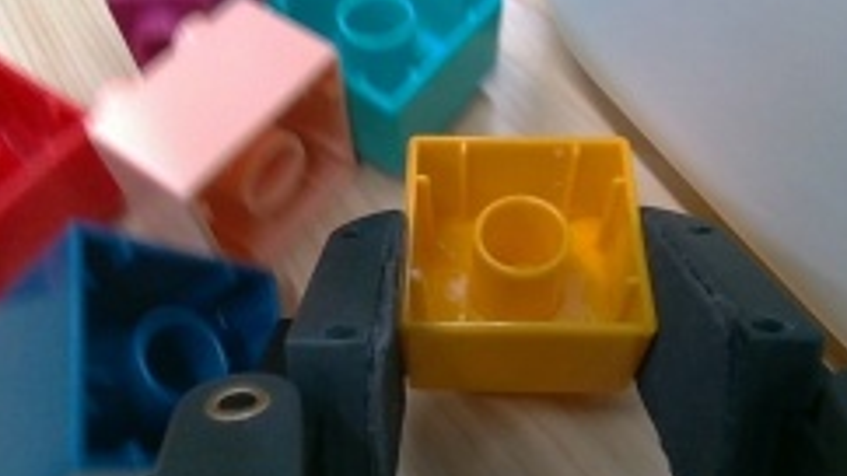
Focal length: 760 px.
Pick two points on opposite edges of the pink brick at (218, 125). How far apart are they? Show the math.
Real size ≈ 3.5 cm
Edge pixels: (154, 61), (310, 217)
Apparent size = √((310 - 154)² + (217 - 61)²) = 221 px
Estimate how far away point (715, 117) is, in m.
0.109
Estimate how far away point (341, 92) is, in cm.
11.7
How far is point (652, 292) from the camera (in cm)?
8.8
